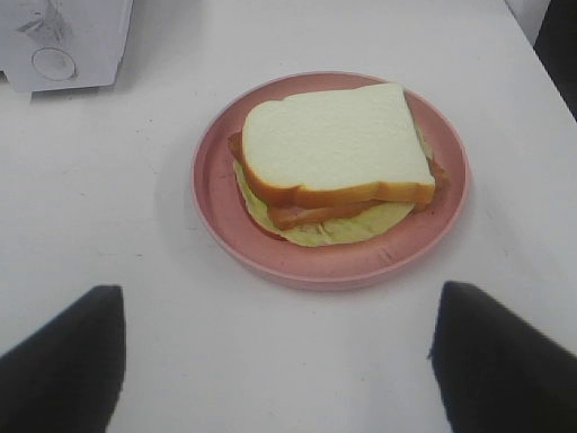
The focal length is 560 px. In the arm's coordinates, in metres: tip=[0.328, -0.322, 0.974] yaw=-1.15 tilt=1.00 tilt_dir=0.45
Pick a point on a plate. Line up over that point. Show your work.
Plate: pixel (224, 217)
Where the gripper would land: below the image
Error right in the image: about -0.048 m
Error up in the image: about 0.182 m
Image right, in the arm's axes = (cos(yaw), sin(yaw)) = (cos(-1.15), sin(-1.15)) = (0.408, -0.913)
Image up, in the arm's axes = (-sin(yaw), cos(yaw)) = (0.913, 0.408)
Move = error right * image right + error up * image up = -0.048 * (0.408, -0.913) + 0.182 * (0.913, 0.408) = (0.147, 0.118) m
Target = tip + move = (0.328, -0.322) + (0.147, 0.118) = (0.475, -0.204) m
Distance to move = sqrt(0.147^2 + 0.118^2) = 0.189 m
Lined up before moving (within 0.02 m)? 0.189 >= 0.02, so no
